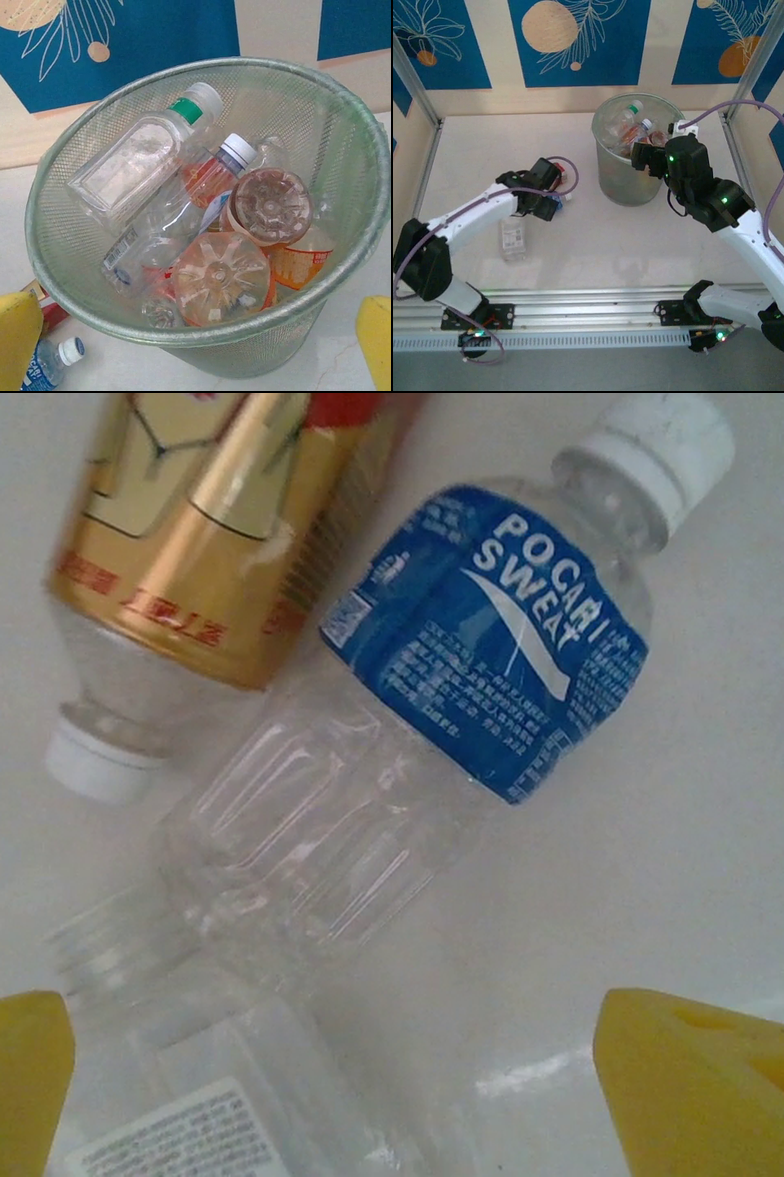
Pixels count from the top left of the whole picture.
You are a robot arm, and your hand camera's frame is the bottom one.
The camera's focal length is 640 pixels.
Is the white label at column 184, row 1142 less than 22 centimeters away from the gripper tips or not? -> yes
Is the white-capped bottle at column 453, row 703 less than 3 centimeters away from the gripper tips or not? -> no
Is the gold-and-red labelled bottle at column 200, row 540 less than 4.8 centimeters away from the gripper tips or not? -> no
